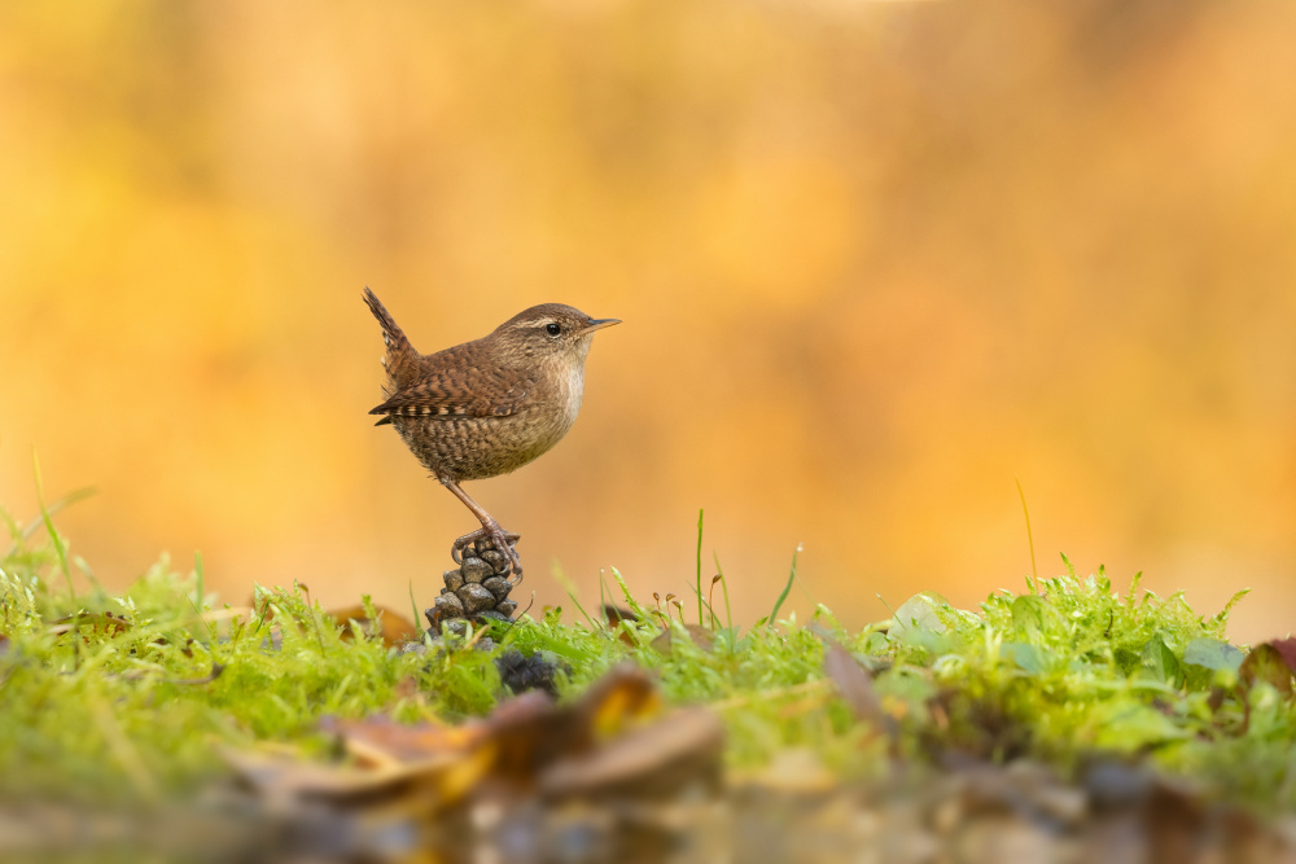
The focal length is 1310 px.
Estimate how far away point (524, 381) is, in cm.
47.1
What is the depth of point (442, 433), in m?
0.449
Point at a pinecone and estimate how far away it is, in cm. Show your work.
Location: (476, 588)
Opposite edges: (436, 631), (507, 555)
Size in the image = sqrt((507 - 436)^2 + (631 - 555)^2) = 104 px
True size ≈ 2.8 cm
Distance = focal length * true size / size in the image = 1310 * 2.8 / 104 = 35.3 cm
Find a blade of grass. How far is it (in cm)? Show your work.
Location: (51, 526)
Opposite edges: (31, 448), (74, 599)
Size in the image = sqrt((74 - 31)^2 + (599 - 448)^2) = 157 px
True size ≈ 3.9 cm
Distance = focal length * true size / size in the image = 1310 * 3.9 / 157 = 32.5 cm
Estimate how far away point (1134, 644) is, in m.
0.307
